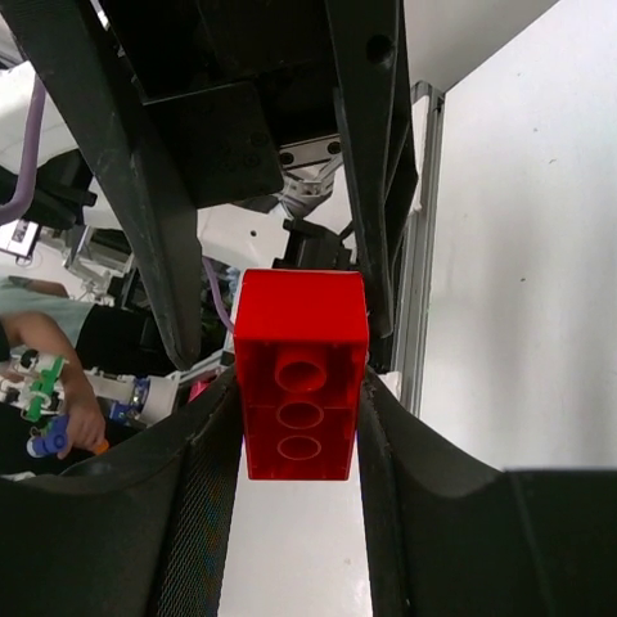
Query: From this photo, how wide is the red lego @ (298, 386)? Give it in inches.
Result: approx. 1.2 inches
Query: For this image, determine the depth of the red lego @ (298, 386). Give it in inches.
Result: approx. 4.9 inches
